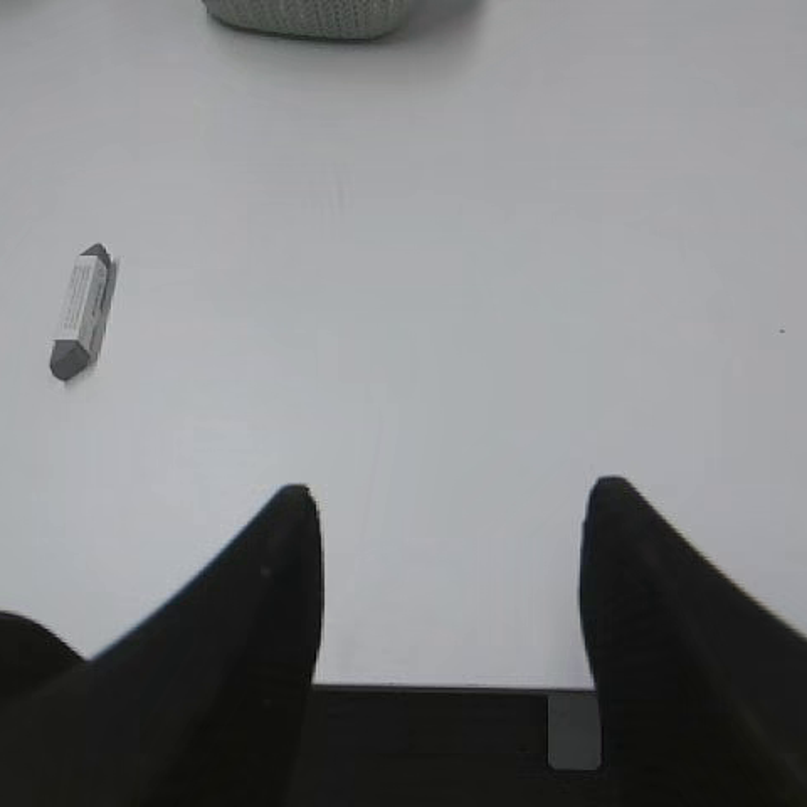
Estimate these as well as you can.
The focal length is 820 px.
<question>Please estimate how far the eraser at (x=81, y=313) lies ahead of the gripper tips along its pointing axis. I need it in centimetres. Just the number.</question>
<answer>24.3</answer>
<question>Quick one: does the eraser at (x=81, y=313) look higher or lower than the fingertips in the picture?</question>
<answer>higher</answer>
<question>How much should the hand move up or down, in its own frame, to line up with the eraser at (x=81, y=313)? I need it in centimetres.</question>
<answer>down: 5.2</answer>
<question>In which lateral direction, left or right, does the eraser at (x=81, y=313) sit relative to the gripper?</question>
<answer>left</answer>
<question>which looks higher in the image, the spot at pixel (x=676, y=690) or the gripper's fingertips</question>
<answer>the gripper's fingertips</answer>
